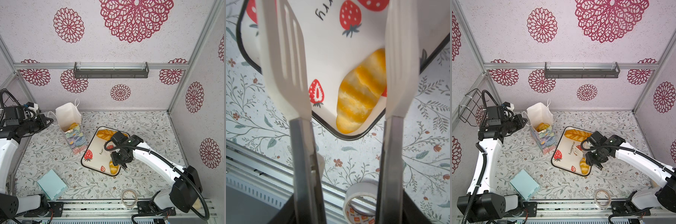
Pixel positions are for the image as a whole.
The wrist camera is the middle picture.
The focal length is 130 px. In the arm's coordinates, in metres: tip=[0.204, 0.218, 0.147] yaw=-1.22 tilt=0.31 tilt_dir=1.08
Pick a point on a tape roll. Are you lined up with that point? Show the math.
Tape roll: at (359, 189)
Going straight down, the gripper lands at: (364, 125)
Error right in the picture ≈ -0.006 m
Error up in the picture ≈ -0.127 m
Picture right, in the arm's axes = (cos(yaw), sin(yaw)) = (cos(-1.22), sin(-1.22)) = (0.344, -0.939)
Picture up, in the arm's axes = (-sin(yaw), cos(yaw)) = (0.939, 0.344)
Move = error right · picture right + error up · picture up = -0.006 · (0.344, -0.939) + (-0.127) · (0.939, 0.344) = (-0.121, -0.038) m
Goal = tip + move = (0.204, 0.218) + (-0.121, -0.038) = (0.083, 0.180) m
Distance to move = √((-0.121)² + (-0.038)²) = 0.127 m
Lined up (within 0.02 m)? 0.127 ≥ 0.02, so no
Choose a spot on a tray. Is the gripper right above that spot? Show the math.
Tray: at (327, 58)
Going straight down, the gripper lands at: (364, 125)
Error right in the picture ≈ -0.061 m
Error up in the picture ≈ 0.098 m
Picture right, in the arm's axes = (cos(yaw), sin(yaw)) = (cos(-1.22), sin(-1.22)) = (0.344, -0.939)
Picture up, in the arm's axes = (-sin(yaw), cos(yaw)) = (0.939, 0.344)
Move = error right · picture right + error up · picture up = -0.061 · (0.344, -0.939) + 0.098 · (0.939, 0.344) = (0.071, 0.091) m
Goal = tip + move = (0.204, 0.218) + (0.071, 0.091) = (0.275, 0.309) m
Distance to move = √(0.071² + 0.091²) = 0.115 m
Lined up (within 0.02 m)? 0.115 ≥ 0.02, so no
